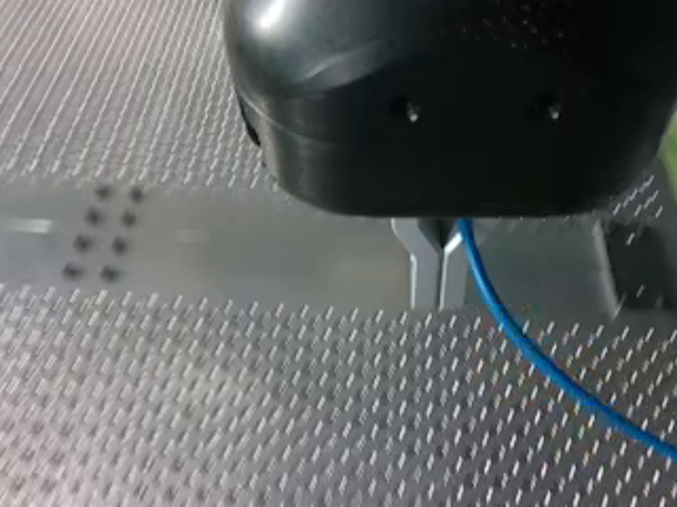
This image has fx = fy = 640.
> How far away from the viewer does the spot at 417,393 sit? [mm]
About 472mm.
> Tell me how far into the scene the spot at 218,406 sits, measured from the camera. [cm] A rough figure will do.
Its depth is about 47cm.
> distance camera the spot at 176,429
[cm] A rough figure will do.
Close to 46cm.
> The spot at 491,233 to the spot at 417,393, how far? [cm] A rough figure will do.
Somewhere around 17cm.
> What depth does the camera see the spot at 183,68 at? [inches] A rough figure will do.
Approximately 28in.
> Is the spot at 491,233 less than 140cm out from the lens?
Yep
